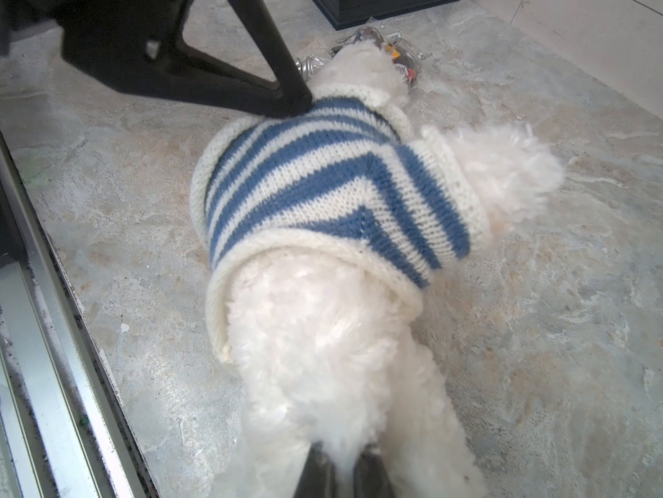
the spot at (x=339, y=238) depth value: 3.8 inches
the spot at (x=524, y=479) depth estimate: 7.9 inches
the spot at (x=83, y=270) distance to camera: 10.5 inches
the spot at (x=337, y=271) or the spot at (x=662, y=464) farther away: the spot at (x=662, y=464)
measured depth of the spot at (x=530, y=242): 11.6 inches
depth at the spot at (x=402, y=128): 5.4 inches
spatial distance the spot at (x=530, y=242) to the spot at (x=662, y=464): 7.6 inches
